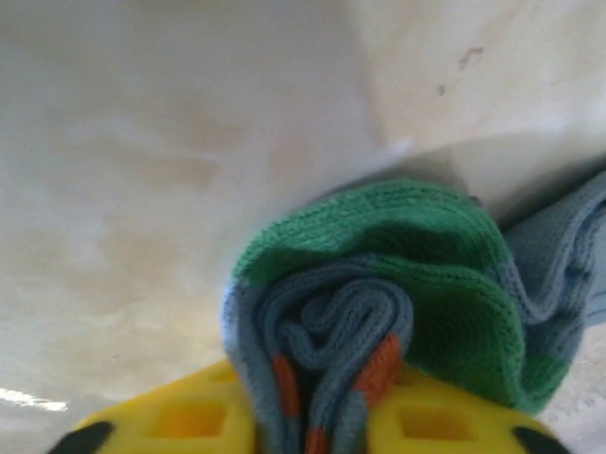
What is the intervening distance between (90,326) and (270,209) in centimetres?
4.1

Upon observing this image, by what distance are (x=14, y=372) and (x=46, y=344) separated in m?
0.011

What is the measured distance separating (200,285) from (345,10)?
0.054 meters

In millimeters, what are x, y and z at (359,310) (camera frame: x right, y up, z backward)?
(10, -14, -77)

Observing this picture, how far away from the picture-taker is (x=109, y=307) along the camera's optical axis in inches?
3.16

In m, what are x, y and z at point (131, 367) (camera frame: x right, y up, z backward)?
(-0.037, -0.030, -0.098)

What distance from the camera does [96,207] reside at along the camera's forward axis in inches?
2.47

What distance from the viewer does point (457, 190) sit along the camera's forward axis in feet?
0.285

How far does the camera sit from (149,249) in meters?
0.072

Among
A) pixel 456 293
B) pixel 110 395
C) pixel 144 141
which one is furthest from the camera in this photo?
pixel 110 395

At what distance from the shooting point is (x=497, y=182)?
89mm

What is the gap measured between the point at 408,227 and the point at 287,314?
0.087ft

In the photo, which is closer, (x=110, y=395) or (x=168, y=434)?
(x=168, y=434)

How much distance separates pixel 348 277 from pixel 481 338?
1.02 inches

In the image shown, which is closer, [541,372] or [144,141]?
[144,141]

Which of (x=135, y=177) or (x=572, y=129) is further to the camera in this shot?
(x=572, y=129)

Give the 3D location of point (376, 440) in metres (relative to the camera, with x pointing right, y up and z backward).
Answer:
(0.010, -0.029, -0.061)

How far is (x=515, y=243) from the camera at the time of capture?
3.90 inches

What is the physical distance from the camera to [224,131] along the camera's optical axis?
6.0 cm

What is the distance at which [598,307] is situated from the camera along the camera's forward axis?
0.426ft

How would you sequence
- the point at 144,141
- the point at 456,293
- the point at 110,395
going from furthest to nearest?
the point at 110,395 → the point at 456,293 → the point at 144,141

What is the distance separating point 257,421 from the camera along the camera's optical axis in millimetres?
66
